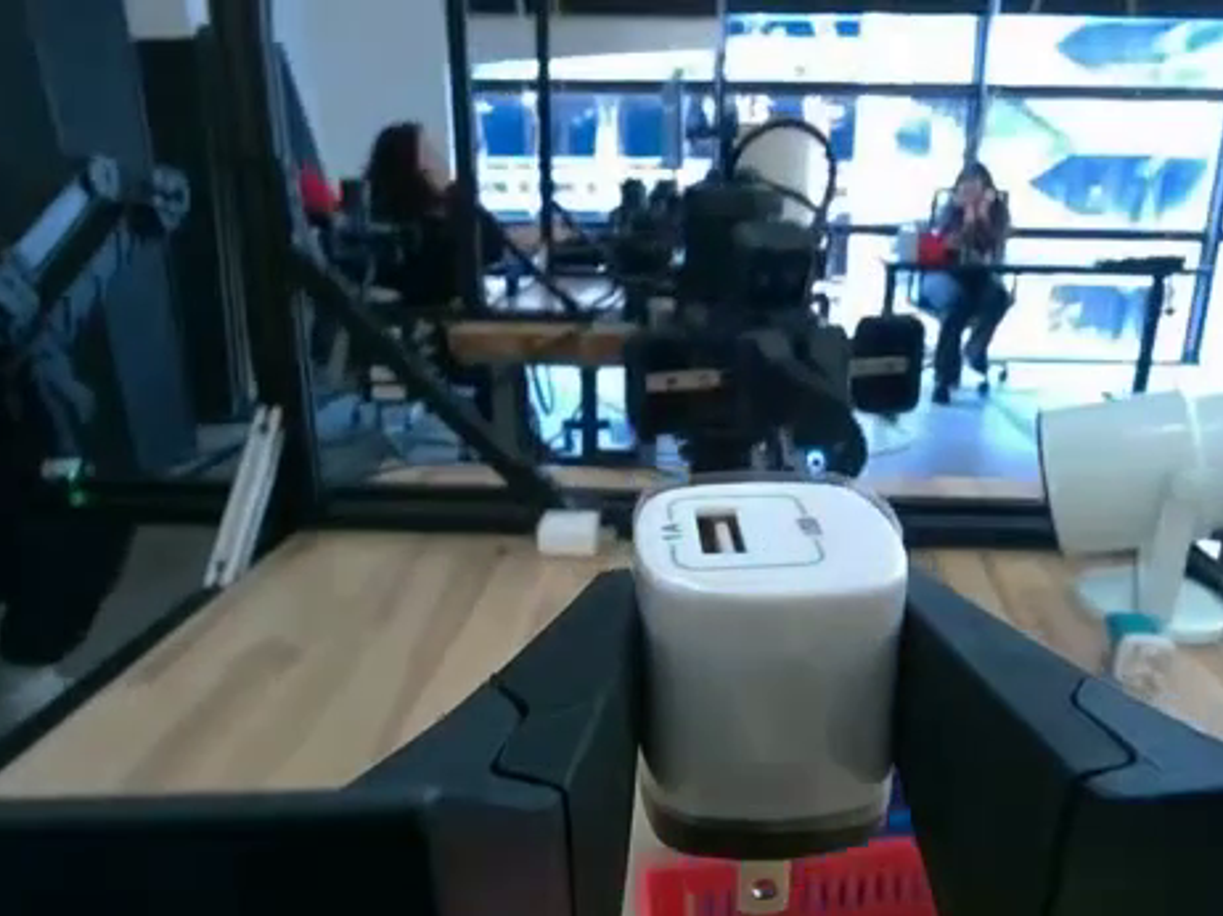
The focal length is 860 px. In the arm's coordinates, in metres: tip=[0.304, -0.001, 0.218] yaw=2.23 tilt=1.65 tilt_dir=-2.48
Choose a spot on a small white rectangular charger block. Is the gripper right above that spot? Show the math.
Small white rectangular charger block: at (763, 636)
Spot straight below the gripper: (777, 615)
Offset right in the picture ~ -0.003 m
Offset up in the picture ~ -0.018 m
Picture right, in the arm's axes = (cos(yaw), sin(yaw)) = (cos(2.23), sin(2.23)) = (-0.612, 0.790)
Picture up, in the arm's axes = (-sin(yaw), cos(yaw)) = (-0.790, -0.612)
Move = offset right * picture right + offset up * picture up = -0.003 * (-0.612, 0.790) + (-0.018) * (-0.790, -0.612) = (0.016, 0.009) m
Goal = tip + move = (0.304, -0.001) + (0.016, 0.009) = (0.320, 0.008) m
Length of the move = sqrt(0.016**2 + 0.009**2) = 0.018 m
Lined up (within 0.02 m)? 0.018 < 0.02, so yes
